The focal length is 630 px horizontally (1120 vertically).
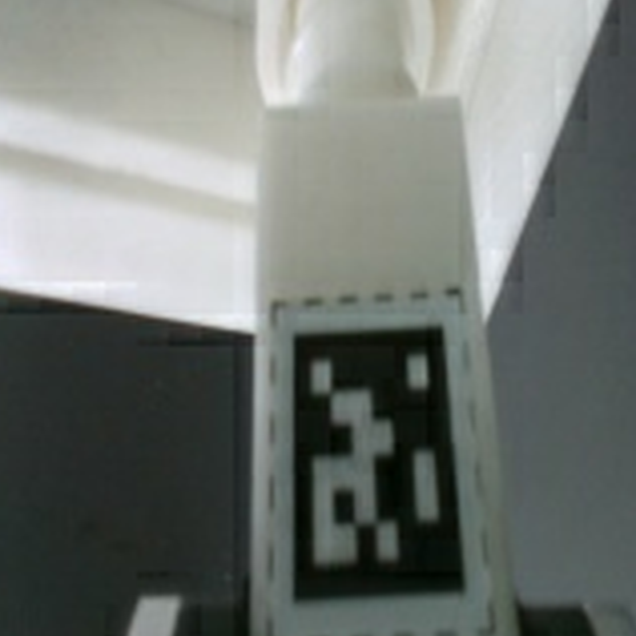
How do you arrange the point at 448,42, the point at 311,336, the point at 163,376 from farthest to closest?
the point at 163,376
the point at 448,42
the point at 311,336

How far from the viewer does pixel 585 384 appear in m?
0.216

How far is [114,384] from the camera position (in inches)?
8.10

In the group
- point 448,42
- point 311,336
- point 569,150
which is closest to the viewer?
point 311,336

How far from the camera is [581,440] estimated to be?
231 mm

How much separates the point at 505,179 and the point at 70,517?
179mm

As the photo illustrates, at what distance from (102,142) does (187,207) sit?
18 mm

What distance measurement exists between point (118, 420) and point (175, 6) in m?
0.100

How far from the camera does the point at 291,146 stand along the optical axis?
3.19 inches

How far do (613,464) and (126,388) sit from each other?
177 mm

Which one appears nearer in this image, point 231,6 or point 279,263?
point 279,263

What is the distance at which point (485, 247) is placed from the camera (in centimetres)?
14.3

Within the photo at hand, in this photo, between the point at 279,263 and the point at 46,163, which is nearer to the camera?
the point at 279,263

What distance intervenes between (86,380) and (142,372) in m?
0.018

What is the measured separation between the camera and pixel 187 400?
211 mm

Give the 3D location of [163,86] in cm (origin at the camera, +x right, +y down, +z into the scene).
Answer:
(-3.2, -2.7, 13.2)

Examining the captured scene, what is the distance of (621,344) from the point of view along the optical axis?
20.7cm

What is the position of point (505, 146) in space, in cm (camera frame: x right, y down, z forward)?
(3.9, -2.0, 13.0)

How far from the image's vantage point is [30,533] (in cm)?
24.5

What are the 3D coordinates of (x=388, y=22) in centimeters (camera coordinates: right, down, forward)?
(1.0, -2.4, 9.3)

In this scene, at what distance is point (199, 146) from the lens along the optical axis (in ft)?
0.422

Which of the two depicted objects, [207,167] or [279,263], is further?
[207,167]
